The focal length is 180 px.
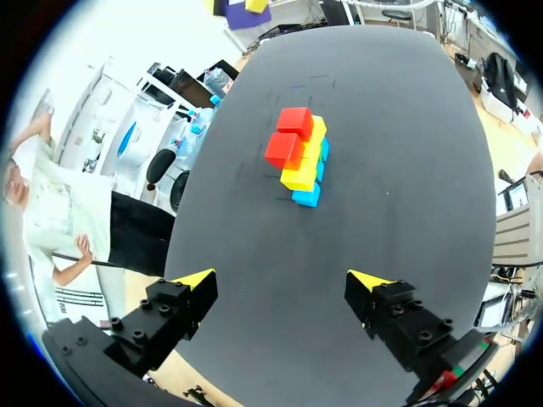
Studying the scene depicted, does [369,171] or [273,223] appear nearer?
[369,171]

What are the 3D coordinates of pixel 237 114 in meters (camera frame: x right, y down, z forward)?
(-0.111, -0.242, 0.410)

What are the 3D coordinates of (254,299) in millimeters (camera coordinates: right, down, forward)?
(-42, 157, 273)

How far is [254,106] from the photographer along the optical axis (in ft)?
1.278

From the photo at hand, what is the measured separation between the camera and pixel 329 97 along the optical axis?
0.302 m

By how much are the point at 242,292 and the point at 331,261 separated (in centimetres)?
16.5

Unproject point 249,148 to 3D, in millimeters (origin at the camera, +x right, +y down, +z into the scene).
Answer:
(-65, -122, 357)

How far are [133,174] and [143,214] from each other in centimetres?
86.9

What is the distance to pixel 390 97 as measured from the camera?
245mm

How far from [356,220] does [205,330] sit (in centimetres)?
37.7

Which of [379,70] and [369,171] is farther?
[379,70]

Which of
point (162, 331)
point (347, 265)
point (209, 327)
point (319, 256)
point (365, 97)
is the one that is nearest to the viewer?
point (162, 331)

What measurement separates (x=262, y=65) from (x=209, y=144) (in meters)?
0.317

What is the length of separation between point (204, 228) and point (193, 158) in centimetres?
106.0

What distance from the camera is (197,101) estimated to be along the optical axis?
4.762 ft

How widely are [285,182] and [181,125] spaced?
1.650 meters

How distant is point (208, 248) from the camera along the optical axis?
342mm

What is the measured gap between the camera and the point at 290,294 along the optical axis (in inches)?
9.85

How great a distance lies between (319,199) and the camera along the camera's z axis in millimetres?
267

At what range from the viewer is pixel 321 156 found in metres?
0.254

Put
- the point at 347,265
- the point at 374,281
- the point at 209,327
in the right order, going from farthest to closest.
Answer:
the point at 209,327, the point at 347,265, the point at 374,281

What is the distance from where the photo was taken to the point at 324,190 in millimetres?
266
